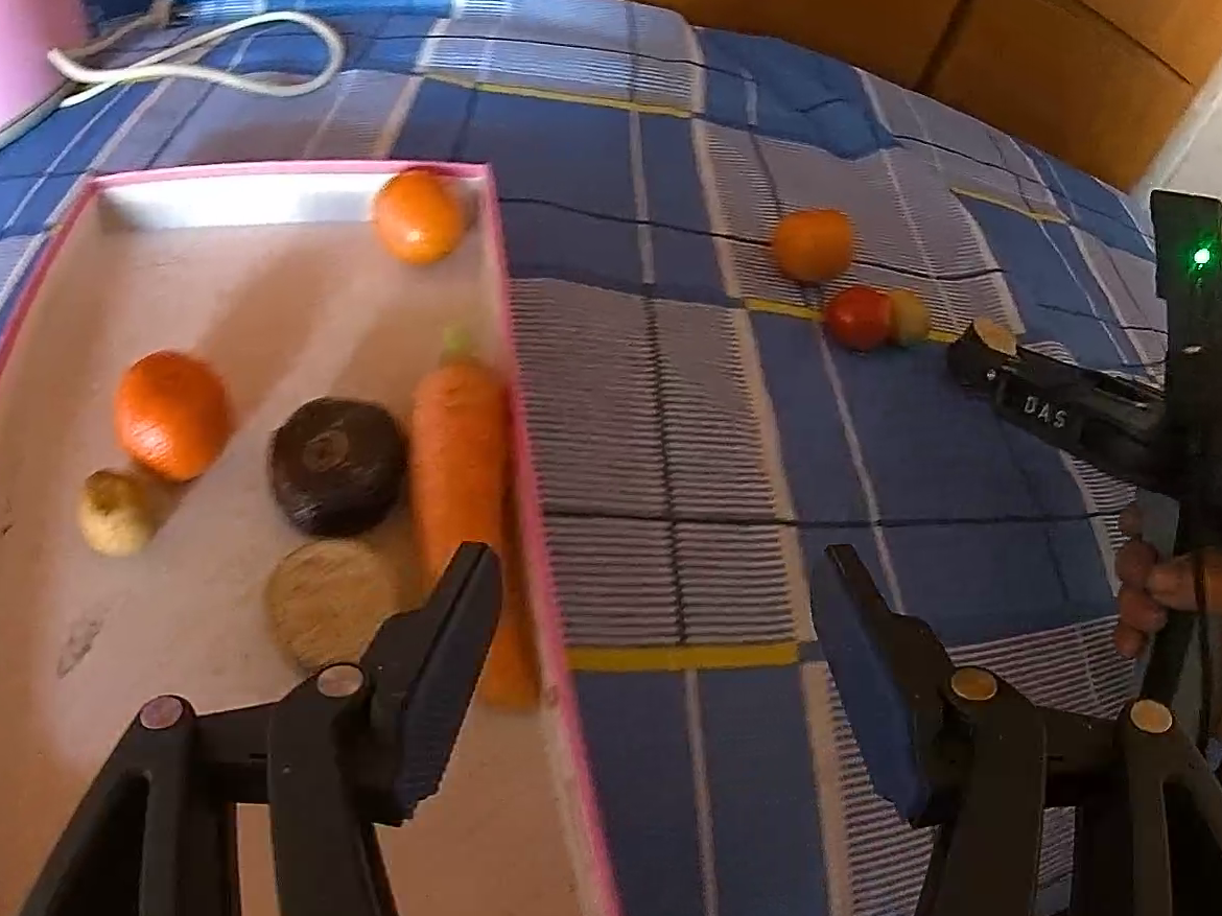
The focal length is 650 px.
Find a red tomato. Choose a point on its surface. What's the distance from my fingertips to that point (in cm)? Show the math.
Where the fingertips would meet: pixel (652, 553), depth ~ 13.1 cm
Red tomato: pixel (859, 314), depth ~ 27.6 cm
Ahead = object depth - fingertip depth = 27.6 - 13.1 = 14.5 cm
Right of the fingertips ~ 9.2 cm
Down from the fingertips ~ -6.6 cm
Total distance = sqrt(ahead**2 + right**2 + down**2) = sqrt(14.5**2 + 9.2**2 + (-6.6)**2) = 18.4 cm
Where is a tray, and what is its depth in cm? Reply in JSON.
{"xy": [261, 267], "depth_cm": 22.1}
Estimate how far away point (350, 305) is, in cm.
22.2
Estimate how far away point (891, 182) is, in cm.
38.3
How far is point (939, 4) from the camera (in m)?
0.462
